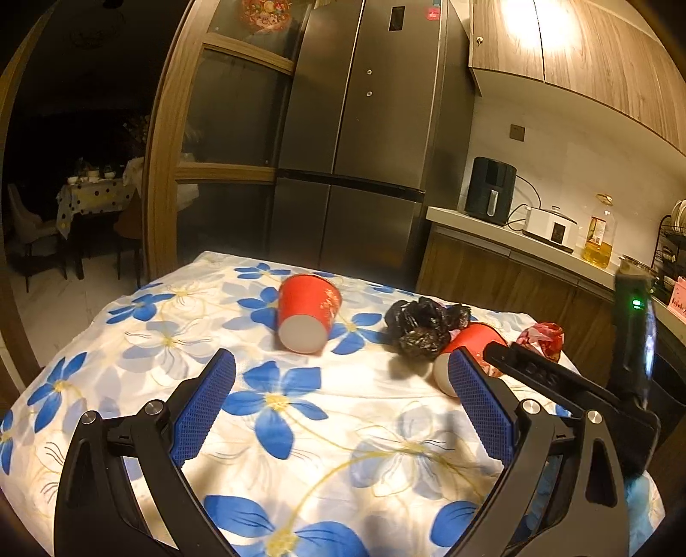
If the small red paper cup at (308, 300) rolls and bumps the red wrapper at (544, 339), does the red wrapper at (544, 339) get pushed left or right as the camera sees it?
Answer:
right
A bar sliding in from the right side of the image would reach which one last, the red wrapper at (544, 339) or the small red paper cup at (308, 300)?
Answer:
the small red paper cup
